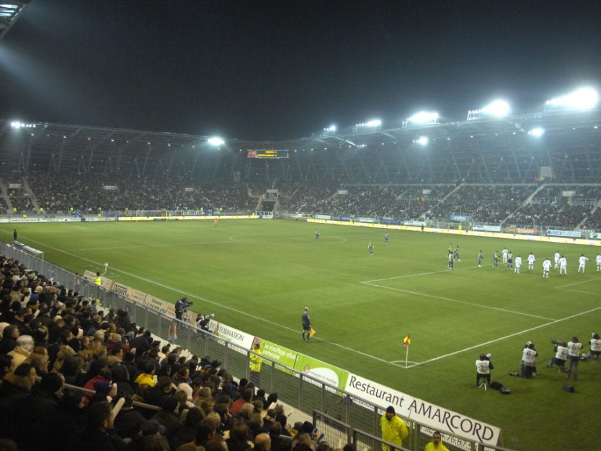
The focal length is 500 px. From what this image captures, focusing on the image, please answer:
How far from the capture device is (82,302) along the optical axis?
15.0 metres

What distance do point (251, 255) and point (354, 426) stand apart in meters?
31.6

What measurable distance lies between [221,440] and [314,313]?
61.2 ft

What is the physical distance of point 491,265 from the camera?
133 feet

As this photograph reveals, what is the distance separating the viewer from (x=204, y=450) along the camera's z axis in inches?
200

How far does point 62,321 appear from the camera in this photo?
35.5 feet

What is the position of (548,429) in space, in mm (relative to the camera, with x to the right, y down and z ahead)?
(6245, 5130, 12463)

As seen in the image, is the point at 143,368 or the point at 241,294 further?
the point at 241,294

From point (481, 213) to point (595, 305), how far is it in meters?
50.7

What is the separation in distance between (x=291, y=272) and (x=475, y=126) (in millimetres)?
46783

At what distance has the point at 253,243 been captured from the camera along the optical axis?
52951mm

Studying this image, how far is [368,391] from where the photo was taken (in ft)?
42.8

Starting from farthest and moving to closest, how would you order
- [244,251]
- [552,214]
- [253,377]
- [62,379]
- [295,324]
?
[552,214] → [244,251] → [295,324] → [253,377] → [62,379]

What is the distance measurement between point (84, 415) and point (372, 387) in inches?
366

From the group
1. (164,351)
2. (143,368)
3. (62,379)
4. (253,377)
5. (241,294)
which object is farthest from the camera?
(241,294)

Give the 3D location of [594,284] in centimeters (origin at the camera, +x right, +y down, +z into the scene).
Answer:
(1963, 391, 3296)

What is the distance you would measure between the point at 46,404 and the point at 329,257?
38.3 m

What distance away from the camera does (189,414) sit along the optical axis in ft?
19.4

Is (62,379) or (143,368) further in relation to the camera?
(143,368)

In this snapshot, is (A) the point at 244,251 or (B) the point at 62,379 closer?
(B) the point at 62,379

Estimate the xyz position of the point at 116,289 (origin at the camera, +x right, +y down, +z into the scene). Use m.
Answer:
(-8.92, 3.10, 24.20)

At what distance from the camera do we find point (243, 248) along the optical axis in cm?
4867

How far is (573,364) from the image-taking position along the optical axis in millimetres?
15926
